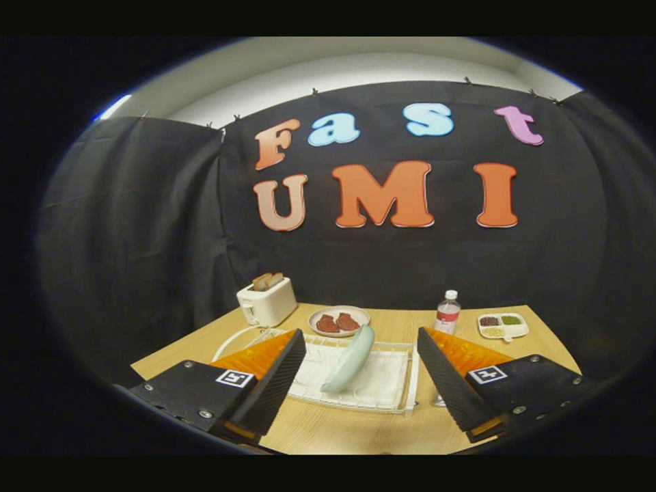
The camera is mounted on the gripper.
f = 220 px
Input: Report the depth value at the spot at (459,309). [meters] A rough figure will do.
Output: roughly 0.49 m
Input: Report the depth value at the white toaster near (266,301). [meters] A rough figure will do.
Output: roughly 0.66 m
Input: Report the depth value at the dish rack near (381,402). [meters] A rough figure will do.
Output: roughly 0.33 m
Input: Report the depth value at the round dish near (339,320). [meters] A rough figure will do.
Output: roughly 0.70 m
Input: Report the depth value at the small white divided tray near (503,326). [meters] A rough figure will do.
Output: roughly 0.49 m
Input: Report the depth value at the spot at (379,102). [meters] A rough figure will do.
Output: roughly 0.64 m
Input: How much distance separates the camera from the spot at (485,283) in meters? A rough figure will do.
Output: roughly 0.65 m
